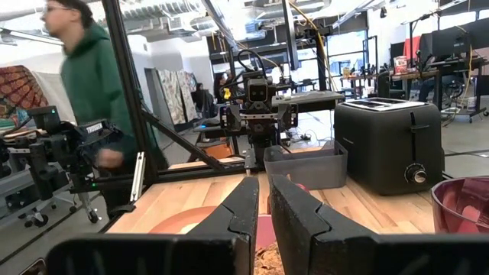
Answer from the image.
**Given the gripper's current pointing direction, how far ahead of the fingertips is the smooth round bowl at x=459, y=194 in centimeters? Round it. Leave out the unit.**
18

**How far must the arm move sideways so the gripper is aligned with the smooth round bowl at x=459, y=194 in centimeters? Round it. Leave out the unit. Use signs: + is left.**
-28

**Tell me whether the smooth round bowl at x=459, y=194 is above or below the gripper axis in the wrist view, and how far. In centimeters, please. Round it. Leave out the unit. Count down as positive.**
+13

